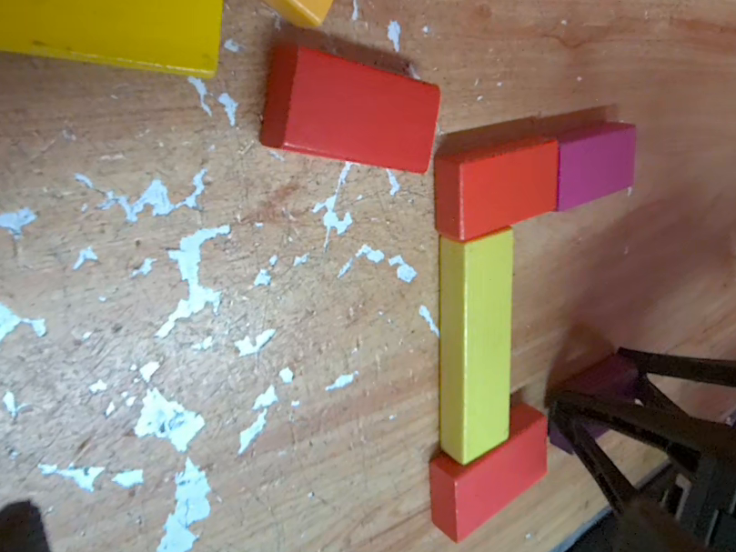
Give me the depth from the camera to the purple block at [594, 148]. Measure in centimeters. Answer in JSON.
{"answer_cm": 26.8}
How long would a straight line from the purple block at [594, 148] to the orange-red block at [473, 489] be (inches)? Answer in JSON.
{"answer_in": 5.7}
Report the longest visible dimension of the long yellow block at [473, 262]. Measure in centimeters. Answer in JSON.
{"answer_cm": 8.8}
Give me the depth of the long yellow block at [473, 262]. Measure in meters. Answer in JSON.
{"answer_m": 0.234}
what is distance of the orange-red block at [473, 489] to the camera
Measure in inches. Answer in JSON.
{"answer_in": 10.0}
